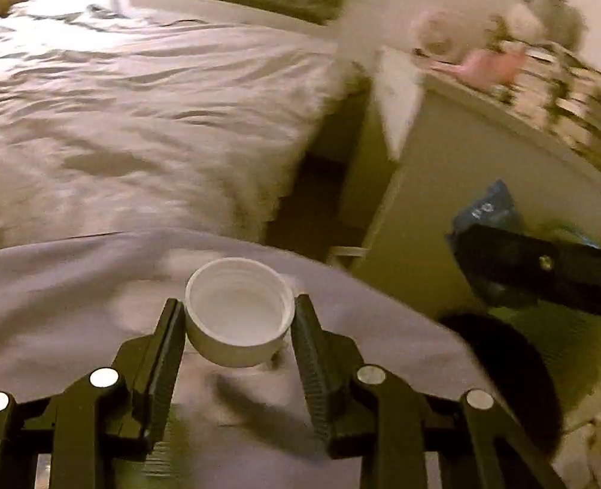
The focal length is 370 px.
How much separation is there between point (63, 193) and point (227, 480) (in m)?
0.452

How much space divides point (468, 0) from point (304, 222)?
1.334 m

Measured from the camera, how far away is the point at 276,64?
4.262ft

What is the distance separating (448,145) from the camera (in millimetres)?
632

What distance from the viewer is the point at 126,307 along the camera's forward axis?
269mm

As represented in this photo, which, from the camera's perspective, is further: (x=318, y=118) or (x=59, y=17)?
(x=59, y=17)

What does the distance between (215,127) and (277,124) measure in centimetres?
23.9

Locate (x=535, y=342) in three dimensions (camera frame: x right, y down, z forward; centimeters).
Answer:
(47.2, 19.7, 60.6)

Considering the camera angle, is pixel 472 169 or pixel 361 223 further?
pixel 361 223

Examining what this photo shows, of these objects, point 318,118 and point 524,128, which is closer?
point 524,128

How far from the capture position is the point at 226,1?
1563 mm

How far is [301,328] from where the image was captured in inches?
4.15

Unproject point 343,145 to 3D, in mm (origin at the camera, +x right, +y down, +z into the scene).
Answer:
(227, -499, 1832)

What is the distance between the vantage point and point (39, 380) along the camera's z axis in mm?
191

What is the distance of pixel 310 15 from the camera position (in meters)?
1.549

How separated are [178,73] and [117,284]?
1.140 m

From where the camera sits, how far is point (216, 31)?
1.501m

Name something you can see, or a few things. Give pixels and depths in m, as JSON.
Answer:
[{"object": "white bottle cap", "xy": [239, 310], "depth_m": 0.114}, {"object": "bed", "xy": [79, 118], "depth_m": 0.610}, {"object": "white cabinet", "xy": [457, 154], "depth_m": 0.637}, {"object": "pale lilac cloth", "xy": [20, 316], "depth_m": 0.215}]
